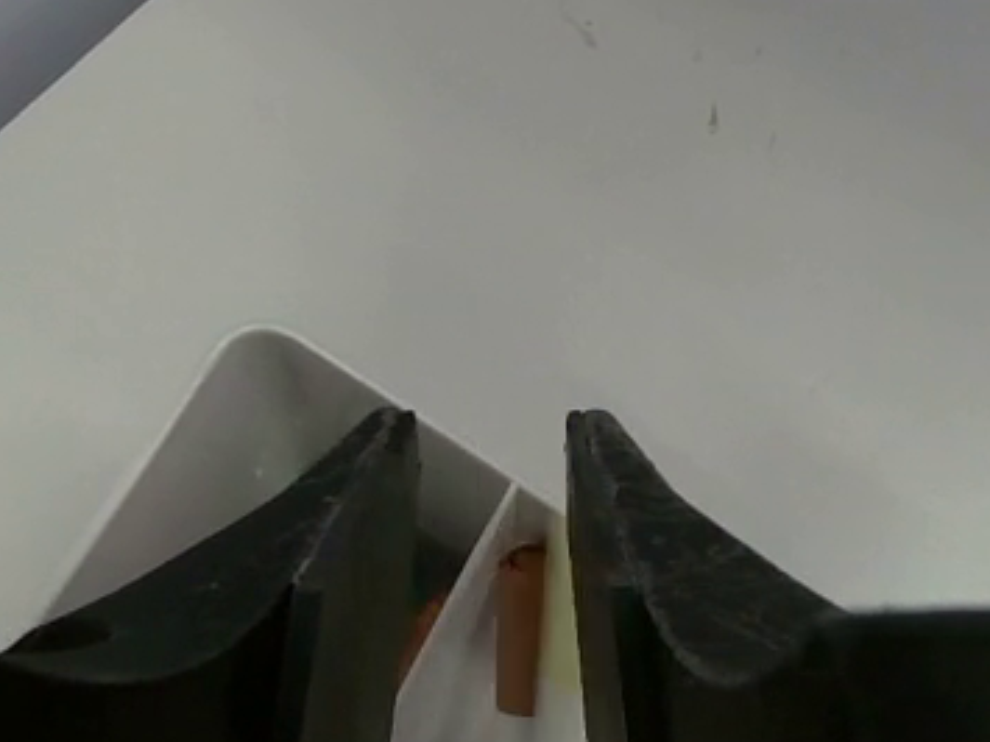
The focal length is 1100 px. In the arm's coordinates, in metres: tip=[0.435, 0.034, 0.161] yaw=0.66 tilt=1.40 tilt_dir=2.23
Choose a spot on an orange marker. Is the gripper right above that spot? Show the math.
Orange marker: at (522, 631)
Where the gripper would land: (489, 508)
Gap right in the image ≈ 0.006 m
Gap up in the image ≈ -0.014 m
Image right, in the arm's axes = (cos(yaw), sin(yaw)) = (cos(0.66), sin(0.66)) = (0.790, 0.613)
Image up, in the arm's axes = (-sin(yaw), cos(yaw)) = (-0.613, 0.790)
Move = gap right * image right + gap up * image up = 0.006 * (0.790, 0.613) + (-0.014) * (-0.613, 0.790) = (0.013, -0.007) m
New position = tip + move = (0.435, 0.034) + (0.013, -0.007) = (0.448, 0.027) m
Distance to move = sqrt(0.013^2 + (-0.007)^2) = 0.015 m
Lined up (within 0.02 m)? 0.015 < 0.02, so yes
